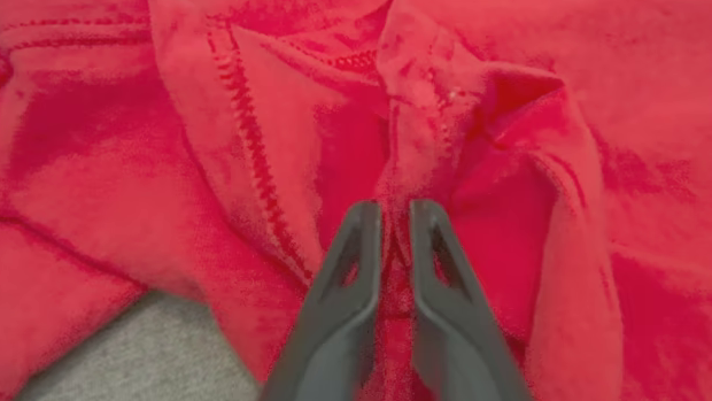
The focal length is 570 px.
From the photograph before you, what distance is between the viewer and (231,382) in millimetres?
110

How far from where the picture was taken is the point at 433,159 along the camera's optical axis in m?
0.113

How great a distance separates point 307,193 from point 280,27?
0.192ft

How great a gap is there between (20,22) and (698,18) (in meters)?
0.176

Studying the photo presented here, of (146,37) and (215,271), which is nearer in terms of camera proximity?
(215,271)

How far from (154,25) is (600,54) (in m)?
0.111

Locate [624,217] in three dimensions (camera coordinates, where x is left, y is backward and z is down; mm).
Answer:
(-58, -121, 4)

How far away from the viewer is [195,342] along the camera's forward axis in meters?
0.117

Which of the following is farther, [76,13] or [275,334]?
[76,13]

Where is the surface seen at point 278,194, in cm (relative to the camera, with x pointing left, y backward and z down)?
(1.5, -11.2, -0.1)

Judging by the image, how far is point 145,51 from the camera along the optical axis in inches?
5.28

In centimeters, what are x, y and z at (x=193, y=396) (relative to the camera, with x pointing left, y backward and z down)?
(3.1, -10.8, 3.7)

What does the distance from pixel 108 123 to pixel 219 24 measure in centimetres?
3.5

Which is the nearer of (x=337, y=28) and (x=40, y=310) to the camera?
(x=40, y=310)

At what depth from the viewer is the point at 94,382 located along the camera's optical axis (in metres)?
0.111

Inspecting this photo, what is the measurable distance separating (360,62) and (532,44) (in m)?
0.046

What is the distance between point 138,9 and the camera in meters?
0.136

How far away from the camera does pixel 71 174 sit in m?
0.129

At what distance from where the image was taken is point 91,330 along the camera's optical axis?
11.7 centimetres

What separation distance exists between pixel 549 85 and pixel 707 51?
60mm

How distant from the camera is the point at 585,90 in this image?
0.139 m
